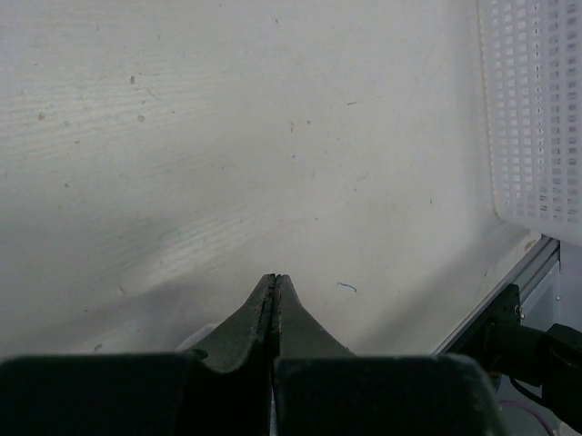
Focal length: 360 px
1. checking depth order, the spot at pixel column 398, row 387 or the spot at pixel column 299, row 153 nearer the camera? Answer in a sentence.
The spot at pixel column 398, row 387 is the nearer one.
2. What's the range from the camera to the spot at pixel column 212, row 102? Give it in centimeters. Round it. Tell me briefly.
Somewhere near 20 cm.
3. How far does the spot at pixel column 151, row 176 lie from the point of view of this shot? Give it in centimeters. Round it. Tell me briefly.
Roughly 18 cm from the viewpoint.
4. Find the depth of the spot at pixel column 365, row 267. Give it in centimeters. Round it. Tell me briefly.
Maybe 30 cm.
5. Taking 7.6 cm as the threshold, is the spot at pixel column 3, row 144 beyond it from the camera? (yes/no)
yes
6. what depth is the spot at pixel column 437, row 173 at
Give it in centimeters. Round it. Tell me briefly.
Maybe 36 cm.
